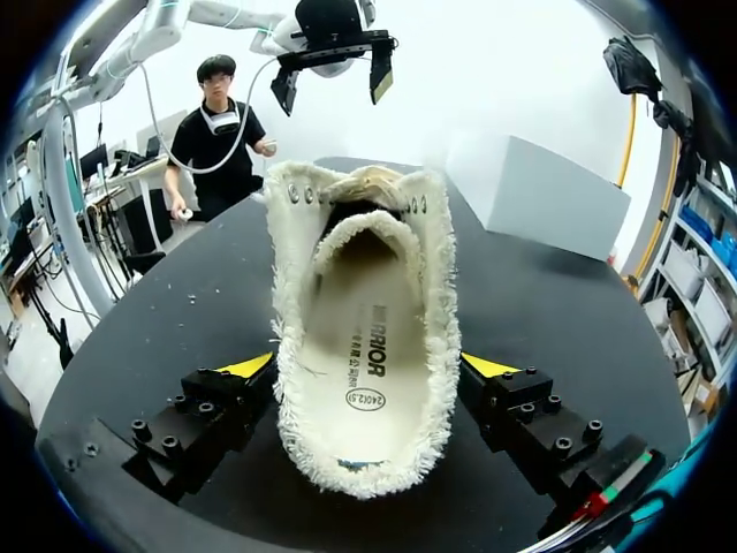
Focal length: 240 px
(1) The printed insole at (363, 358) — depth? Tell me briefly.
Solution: Somewhere near 10.7 centimeters.
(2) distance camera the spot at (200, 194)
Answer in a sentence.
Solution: The spot at (200, 194) sits about 102.8 centimeters away.
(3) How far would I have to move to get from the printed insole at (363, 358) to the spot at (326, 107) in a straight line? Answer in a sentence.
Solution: They're about 151.4 centimeters apart.
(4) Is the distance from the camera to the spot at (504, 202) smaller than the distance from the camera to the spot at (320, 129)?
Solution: yes
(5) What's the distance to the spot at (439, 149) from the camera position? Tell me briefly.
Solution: Approximately 125.2 centimeters.
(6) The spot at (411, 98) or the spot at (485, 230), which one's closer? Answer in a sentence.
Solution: The nearer one is the spot at (485, 230).
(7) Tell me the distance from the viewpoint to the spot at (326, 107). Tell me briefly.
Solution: Depth: 119.3 centimeters.
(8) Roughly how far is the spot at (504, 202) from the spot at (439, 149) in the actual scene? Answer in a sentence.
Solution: I get 117.4 centimeters.
